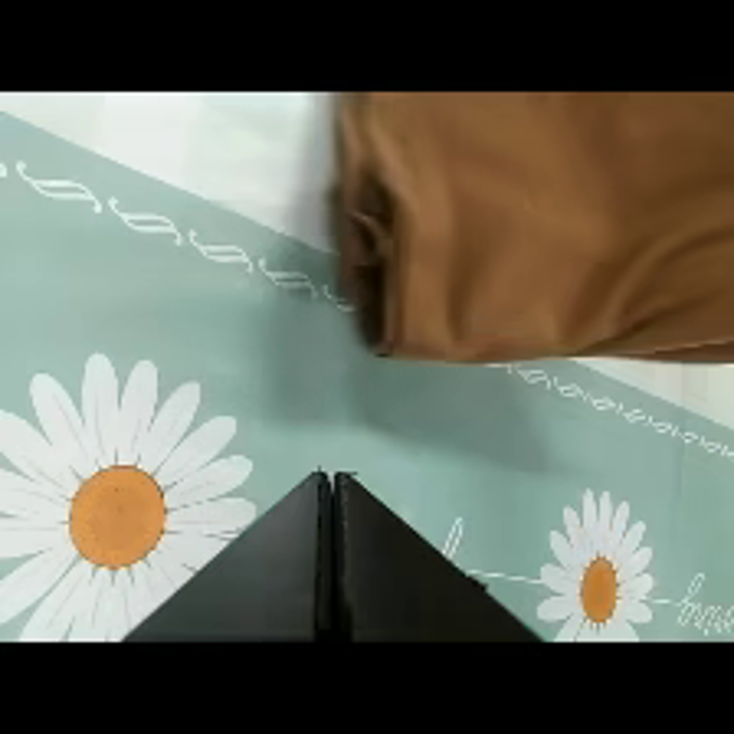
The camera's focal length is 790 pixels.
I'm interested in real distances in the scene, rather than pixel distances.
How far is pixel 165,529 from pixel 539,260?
9.4 in

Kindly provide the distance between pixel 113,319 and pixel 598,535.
12.8 in

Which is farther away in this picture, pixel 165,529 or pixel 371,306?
pixel 371,306

